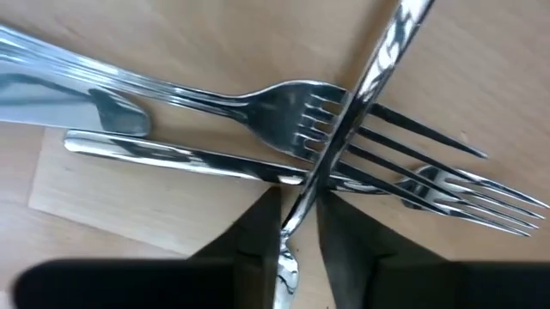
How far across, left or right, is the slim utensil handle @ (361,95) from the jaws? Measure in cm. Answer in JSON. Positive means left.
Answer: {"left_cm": -1.7}
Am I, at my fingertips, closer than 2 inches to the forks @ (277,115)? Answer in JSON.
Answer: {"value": true}
